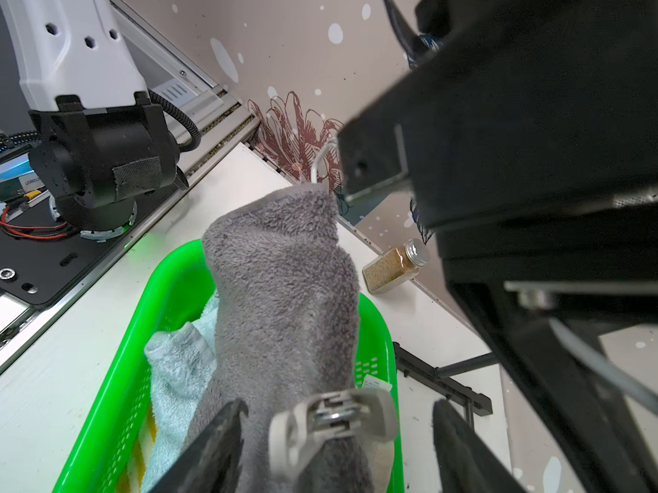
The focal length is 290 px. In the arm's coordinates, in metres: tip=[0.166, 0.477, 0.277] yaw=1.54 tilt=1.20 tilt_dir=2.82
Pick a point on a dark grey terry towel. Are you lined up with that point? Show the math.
Dark grey terry towel: at (284, 274)
Spot straight below the gripper: (259, 433)
Gap right in the image ≈ -0.013 m (measured parallel to the ground, though from here the point appears right of the landing spot)
Gap up in the image ≈ 0.061 m
Image right, in the arm's axes = (cos(yaw), sin(yaw)) = (cos(1.54), sin(1.54)) = (0.031, 1.000)
Image up, in the arm's axes = (-sin(yaw), cos(yaw)) = (-1.000, 0.031)
Move = gap right × image right + gap up × image up = -0.013 × (0.031, 1.000) + 0.061 × (-1.000, 0.031) = (-0.061, -0.011) m
Goal = tip + move = (0.166, 0.477) + (-0.061, -0.011) = (0.105, 0.466) m
Distance to move = √((-0.061)² + (-0.011)²) = 0.062 m
Lined up (within 0.02 m)? 0.062 ≥ 0.02, so no
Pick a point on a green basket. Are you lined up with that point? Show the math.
Green basket: at (178, 292)
Spot straight below the gripper: (259, 433)
Gap right in the image ≈ -0.043 m
Gap up in the image ≈ 0.109 m
Image right, in the arm's axes = (cos(yaw), sin(yaw)) = (cos(1.54), sin(1.54)) = (0.031, 1.000)
Image up, in the arm's axes = (-sin(yaw), cos(yaw)) = (-1.000, 0.031)
Move = gap right × image right + gap up × image up = -0.043 × (0.031, 1.000) + 0.109 × (-1.000, 0.031) = (-0.110, -0.040) m
Goal = tip + move = (0.166, 0.477) + (-0.110, -0.040) = (0.056, 0.437) m
Distance to move = √((-0.110)² + (-0.040)²) = 0.117 m
Lined up (within 0.02 m)? 0.117 ≥ 0.02, so no
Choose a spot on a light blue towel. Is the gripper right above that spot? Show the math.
Light blue towel: at (181, 355)
Spot straight below the gripper: (259, 433)
Gap right in the image ≈ -0.031 m
Gap up in the image ≈ 0.049 m
Image right, in the arm's axes = (cos(yaw), sin(yaw)) = (cos(1.54), sin(1.54)) = (0.031, 1.000)
Image up, in the arm's axes = (-sin(yaw), cos(yaw)) = (-1.000, 0.031)
Move = gap right × image right + gap up × image up = -0.031 × (0.031, 1.000) + 0.049 × (-1.000, 0.031) = (-0.050, -0.029) m
Goal = tip + move = (0.166, 0.477) + (-0.050, -0.029) = (0.116, 0.448) m
Distance to move = √((-0.050)² + (-0.029)²) = 0.058 m
Lined up (within 0.02 m)? 0.058 ≥ 0.02, so no
